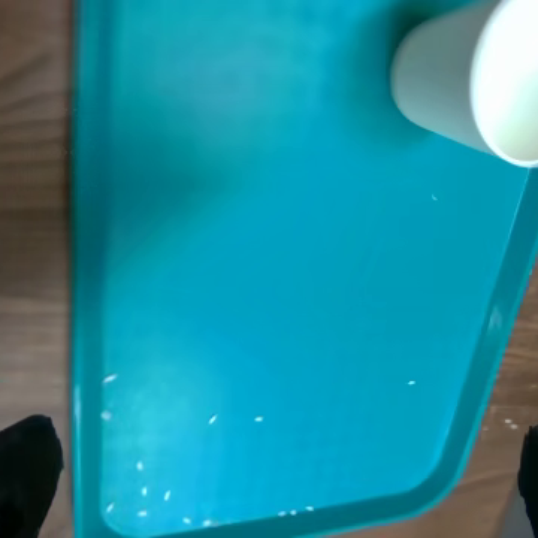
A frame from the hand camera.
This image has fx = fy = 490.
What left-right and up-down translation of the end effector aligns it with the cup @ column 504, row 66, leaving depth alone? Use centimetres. Jog 9.2 cm right and 5.9 cm up.
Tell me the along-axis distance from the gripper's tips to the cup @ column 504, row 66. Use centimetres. 15.4 cm forward.
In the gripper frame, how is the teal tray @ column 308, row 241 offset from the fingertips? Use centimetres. Move 1.1 cm right, 4.2 cm down and 20.1 cm forward.
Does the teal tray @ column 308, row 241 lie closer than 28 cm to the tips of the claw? Yes.
